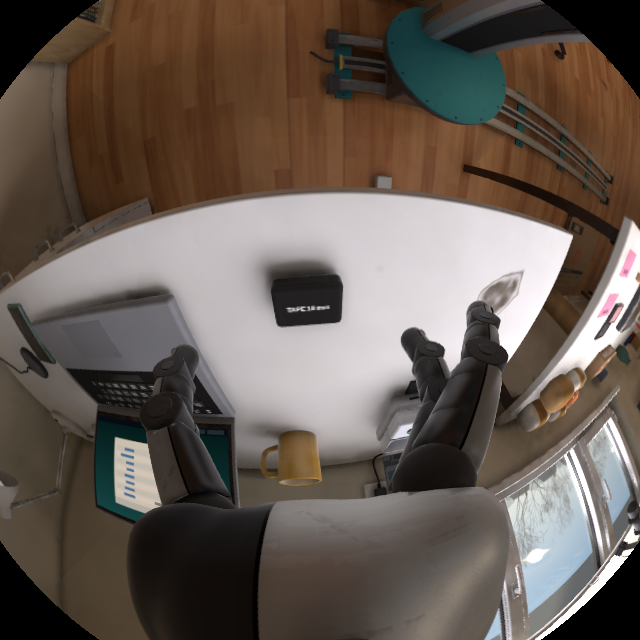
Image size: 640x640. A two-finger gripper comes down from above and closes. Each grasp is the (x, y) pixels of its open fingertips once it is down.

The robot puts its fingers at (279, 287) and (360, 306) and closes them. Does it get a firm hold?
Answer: No

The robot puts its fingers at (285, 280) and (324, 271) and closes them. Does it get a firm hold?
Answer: No

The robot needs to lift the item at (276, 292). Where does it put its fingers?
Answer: [[301, 253], [312, 330]]

